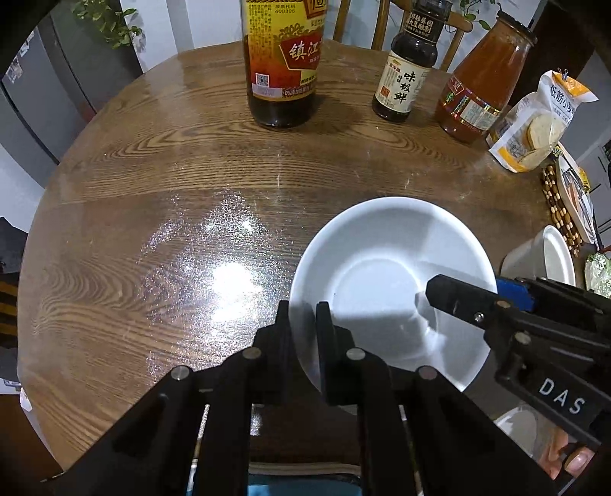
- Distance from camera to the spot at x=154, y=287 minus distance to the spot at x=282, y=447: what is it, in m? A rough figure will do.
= 0.03
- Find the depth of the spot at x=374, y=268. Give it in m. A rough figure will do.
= 0.15
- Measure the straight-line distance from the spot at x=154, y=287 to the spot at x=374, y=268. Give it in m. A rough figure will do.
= 0.16
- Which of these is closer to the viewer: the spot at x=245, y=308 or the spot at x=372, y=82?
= spot at x=245, y=308
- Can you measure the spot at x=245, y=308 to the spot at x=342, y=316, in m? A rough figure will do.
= 0.06
